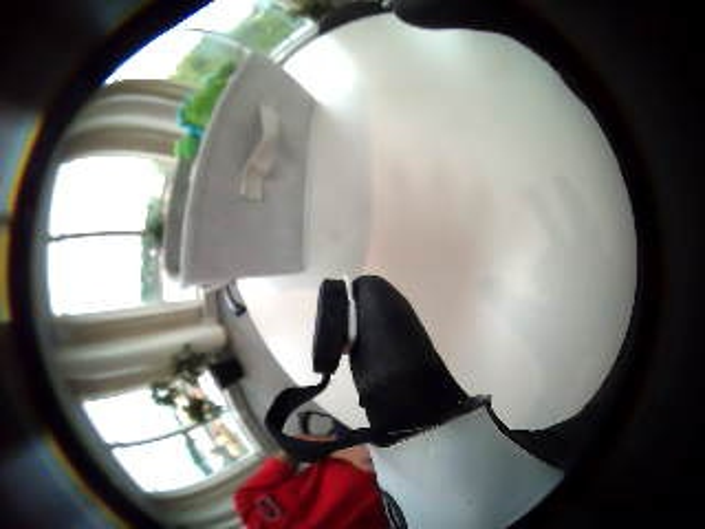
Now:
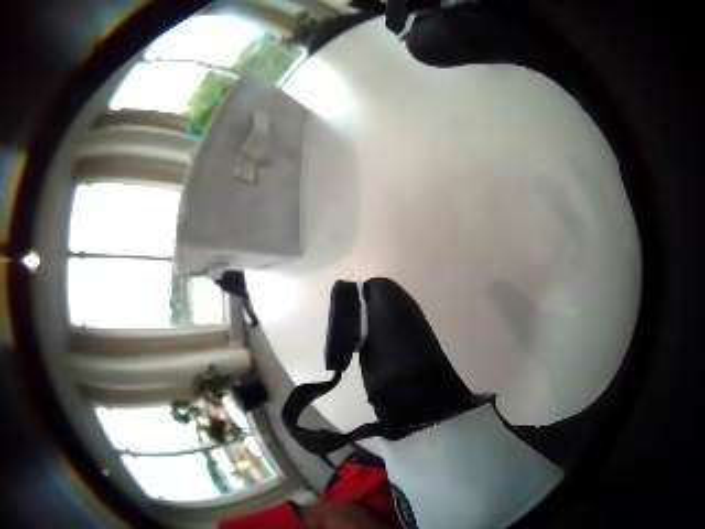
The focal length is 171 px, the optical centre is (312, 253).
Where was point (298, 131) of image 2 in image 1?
[305, 127]
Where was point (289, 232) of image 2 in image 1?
[290, 248]
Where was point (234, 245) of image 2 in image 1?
[243, 272]
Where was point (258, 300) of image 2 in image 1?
[248, 297]
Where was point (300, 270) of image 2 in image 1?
[295, 280]
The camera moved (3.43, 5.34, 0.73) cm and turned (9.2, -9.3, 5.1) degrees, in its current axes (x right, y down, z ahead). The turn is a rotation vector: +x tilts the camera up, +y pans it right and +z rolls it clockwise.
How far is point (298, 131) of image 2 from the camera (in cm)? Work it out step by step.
In image 1: (305, 127)
Lens distortion: too large to triangulate
Estimated depth ≈ 24.8 cm
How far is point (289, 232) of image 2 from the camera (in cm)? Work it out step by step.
In image 1: (290, 248)
Lens distortion: small
Corrected for the turn = (290, 248) rotated by (-9.2, 9.3, -5.1) degrees = (319, 276)
Shift in y = 276 - 232 = 44 px
Pixels from centre = 276 - 253 = 23 px
Depth = (focal length · move down - pixels from centre · move ahead) / shift = (171 · 5.34 - 23 · 0.73) / 44 = (913.14 - 16.79) / 44 = 896.35 / 44 = 20.4 cm
